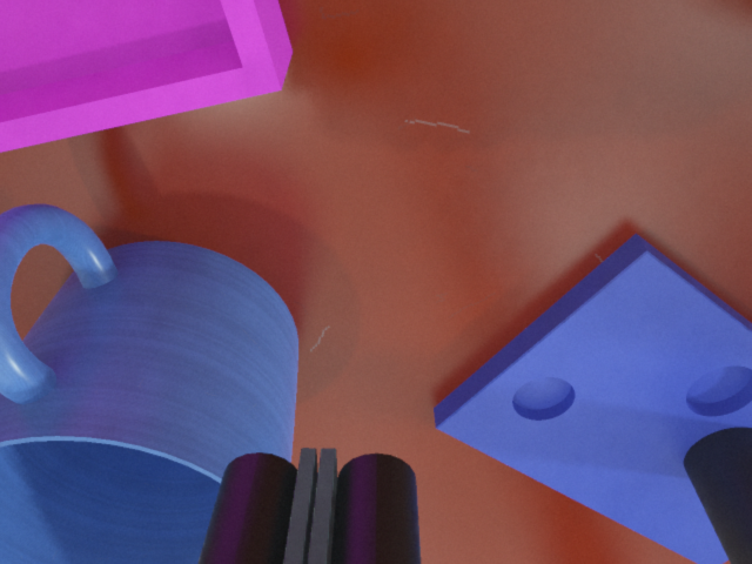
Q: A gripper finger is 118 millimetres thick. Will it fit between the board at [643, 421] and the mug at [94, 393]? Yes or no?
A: no
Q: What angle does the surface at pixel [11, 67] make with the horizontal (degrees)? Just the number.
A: 0
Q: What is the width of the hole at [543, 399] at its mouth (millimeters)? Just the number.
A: 22
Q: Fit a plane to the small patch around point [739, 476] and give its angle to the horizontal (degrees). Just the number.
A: 90
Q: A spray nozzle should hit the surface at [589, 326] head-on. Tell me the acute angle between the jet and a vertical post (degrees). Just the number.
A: 0
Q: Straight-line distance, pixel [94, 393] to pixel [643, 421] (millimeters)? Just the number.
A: 185
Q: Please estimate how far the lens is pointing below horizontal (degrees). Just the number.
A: 54
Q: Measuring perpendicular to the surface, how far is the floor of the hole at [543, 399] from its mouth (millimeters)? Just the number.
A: 5
